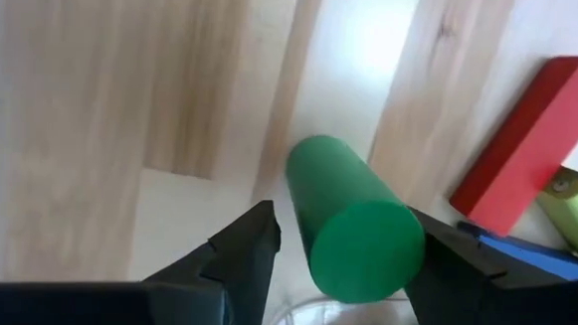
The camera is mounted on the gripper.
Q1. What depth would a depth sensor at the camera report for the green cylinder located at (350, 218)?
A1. approx. 0.072 m

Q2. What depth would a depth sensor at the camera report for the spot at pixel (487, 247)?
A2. approx. 0.071 m

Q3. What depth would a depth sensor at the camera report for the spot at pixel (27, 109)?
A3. approx. 0.114 m

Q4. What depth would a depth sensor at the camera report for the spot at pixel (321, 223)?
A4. approx. 0.074 m

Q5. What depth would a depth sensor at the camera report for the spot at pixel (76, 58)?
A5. approx. 0.110 m

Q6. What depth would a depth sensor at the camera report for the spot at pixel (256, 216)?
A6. approx. 0.092 m

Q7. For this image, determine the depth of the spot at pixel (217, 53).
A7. approx. 0.114 m

